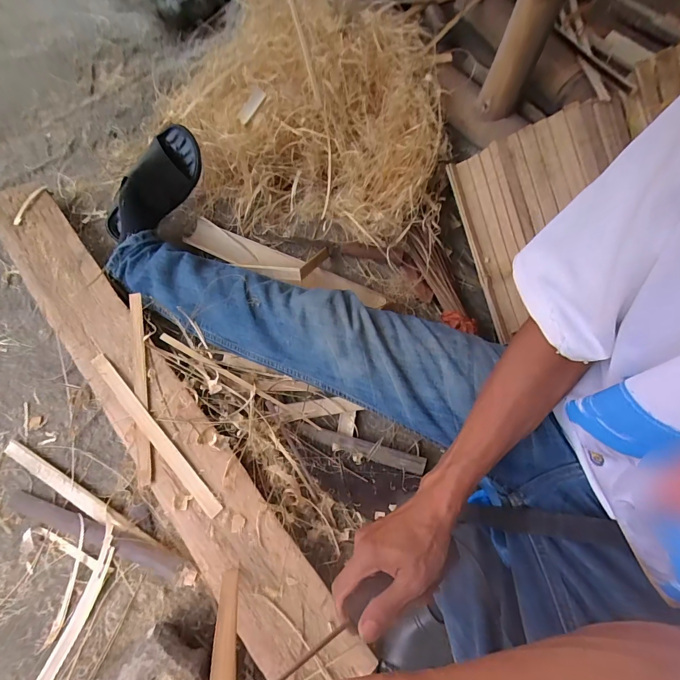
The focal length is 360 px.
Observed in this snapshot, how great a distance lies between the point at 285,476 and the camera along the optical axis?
0.547m

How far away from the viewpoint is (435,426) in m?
0.457

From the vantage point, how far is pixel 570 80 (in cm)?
66.3

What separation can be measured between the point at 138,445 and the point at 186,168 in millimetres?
537

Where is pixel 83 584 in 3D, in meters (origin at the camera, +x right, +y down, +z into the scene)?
(-0.393, 0.375, 0.518)

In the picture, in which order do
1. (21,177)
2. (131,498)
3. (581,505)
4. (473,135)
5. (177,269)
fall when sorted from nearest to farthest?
1. (581,505)
2. (131,498)
3. (177,269)
4. (473,135)
5. (21,177)

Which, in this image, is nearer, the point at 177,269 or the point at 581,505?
the point at 581,505

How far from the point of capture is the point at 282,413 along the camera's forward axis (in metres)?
0.609

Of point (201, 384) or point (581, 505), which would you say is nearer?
point (581, 505)

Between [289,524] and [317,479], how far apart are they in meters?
0.080

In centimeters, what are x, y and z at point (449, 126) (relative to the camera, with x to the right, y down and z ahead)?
(20.7, -40.8, 71.5)

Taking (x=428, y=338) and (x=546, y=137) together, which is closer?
(x=428, y=338)

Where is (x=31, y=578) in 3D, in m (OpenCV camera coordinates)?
(-0.477, 0.369, 0.519)

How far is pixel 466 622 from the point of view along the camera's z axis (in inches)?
16.27

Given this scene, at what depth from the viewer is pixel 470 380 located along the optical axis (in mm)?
459

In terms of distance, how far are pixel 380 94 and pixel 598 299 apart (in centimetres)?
60.4

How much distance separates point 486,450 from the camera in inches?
13.90

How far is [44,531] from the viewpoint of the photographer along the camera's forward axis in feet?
1.774

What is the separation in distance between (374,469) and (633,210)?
1.589 feet

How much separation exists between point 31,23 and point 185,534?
1508 millimetres

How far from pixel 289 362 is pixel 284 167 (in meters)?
0.451

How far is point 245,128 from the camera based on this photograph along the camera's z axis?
2.360ft

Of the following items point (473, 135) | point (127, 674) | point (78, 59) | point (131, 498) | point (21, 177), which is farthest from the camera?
point (78, 59)
